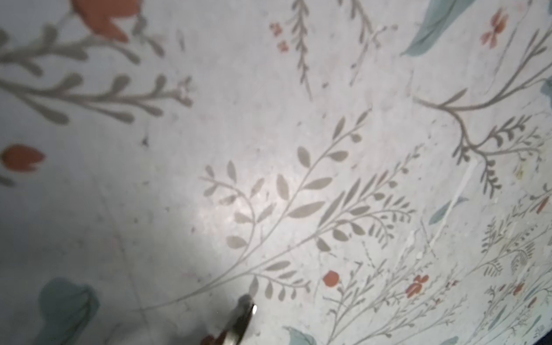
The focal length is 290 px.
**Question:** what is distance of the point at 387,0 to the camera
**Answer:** The estimated depth of the point at 387,0 from the camera is 3.3 in.

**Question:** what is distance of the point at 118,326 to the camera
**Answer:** The estimated depth of the point at 118,326 from the camera is 2.7 in.

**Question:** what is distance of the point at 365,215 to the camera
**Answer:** The estimated depth of the point at 365,215 from the camera is 4.3 in.

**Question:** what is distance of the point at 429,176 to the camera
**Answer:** The estimated depth of the point at 429,176 from the camera is 4.8 in.

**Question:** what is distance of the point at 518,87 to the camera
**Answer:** The estimated depth of the point at 518,87 from the camera is 5.1 in.

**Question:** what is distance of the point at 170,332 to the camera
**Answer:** The estimated depth of the point at 170,332 from the camera is 3.1 in.

